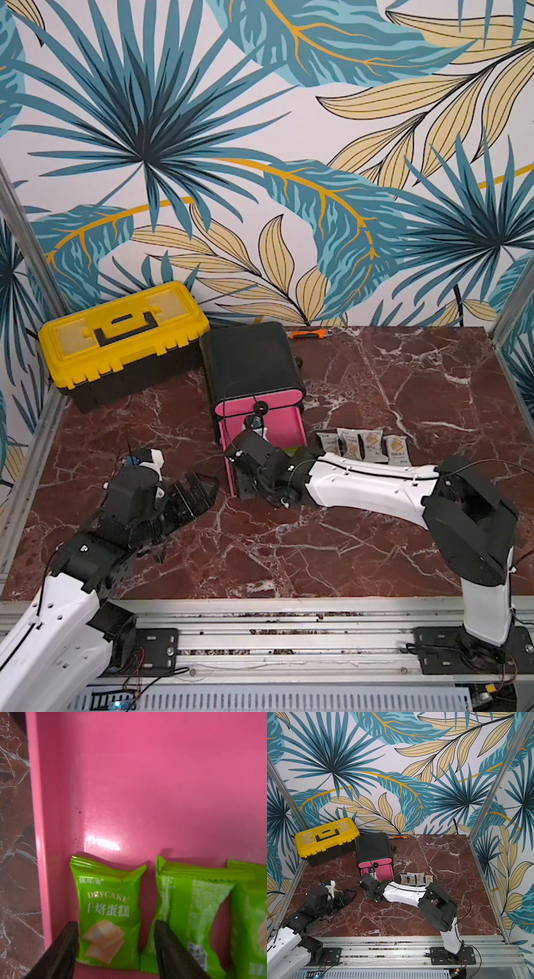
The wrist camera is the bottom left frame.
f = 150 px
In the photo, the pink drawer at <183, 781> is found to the right of the gripper.
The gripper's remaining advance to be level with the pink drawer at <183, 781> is 1.4 in.
